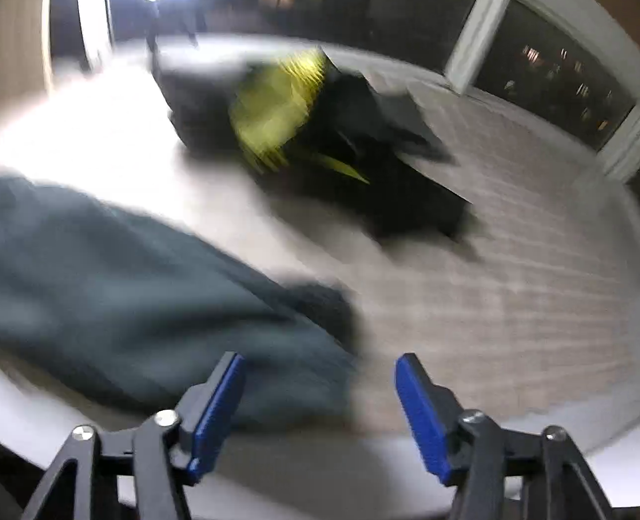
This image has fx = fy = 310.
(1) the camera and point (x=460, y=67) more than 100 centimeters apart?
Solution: No
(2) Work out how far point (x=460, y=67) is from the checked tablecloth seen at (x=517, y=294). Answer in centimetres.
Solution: Approximately 54.4 centimeters
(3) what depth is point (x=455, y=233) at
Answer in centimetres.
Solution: Approximately 35.6 centimeters
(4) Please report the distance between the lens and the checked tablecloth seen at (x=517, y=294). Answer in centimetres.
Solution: Approximately 32.5 centimeters
